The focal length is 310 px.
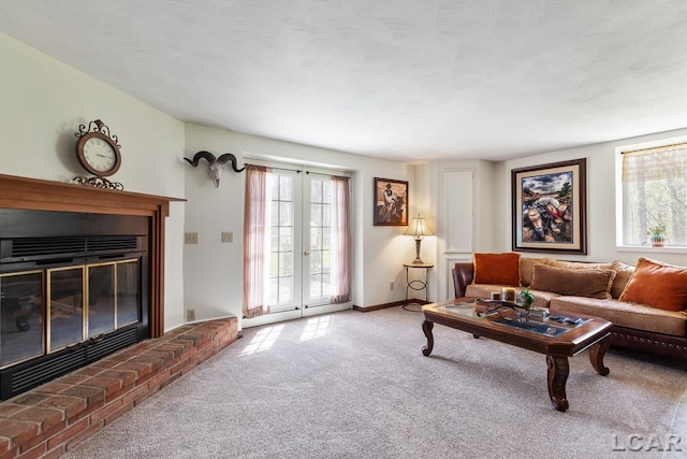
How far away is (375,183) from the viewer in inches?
190

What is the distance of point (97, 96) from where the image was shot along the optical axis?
2.36 meters

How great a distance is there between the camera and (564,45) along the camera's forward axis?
1.84 meters

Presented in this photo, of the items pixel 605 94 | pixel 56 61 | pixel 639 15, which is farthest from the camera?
pixel 605 94

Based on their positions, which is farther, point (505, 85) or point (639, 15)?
point (505, 85)

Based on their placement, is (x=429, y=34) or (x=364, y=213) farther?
(x=364, y=213)

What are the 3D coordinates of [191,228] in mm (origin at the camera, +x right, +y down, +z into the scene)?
(-1584, -11, 3252)

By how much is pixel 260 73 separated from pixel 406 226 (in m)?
3.58

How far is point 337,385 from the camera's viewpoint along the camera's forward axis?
2.43m

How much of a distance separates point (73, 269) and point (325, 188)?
2993 mm

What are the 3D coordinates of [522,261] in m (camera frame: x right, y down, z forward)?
(2.47, 0.45, 4.31)

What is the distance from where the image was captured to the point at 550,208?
14.5 ft

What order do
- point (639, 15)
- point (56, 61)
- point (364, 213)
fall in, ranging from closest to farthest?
point (639, 15)
point (56, 61)
point (364, 213)

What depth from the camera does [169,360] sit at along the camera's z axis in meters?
2.40

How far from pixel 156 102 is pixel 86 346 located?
201 cm

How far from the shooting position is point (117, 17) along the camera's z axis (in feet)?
5.34

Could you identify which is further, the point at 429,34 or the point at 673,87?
the point at 673,87

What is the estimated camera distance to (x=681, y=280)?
2832mm

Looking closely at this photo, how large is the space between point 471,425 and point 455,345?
1.39 meters

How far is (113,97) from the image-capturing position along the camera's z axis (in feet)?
8.15

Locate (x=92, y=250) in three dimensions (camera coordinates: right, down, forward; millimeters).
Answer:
(-1837, 157, 2285)

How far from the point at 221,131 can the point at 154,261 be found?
1548 mm

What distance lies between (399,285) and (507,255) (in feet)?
5.43
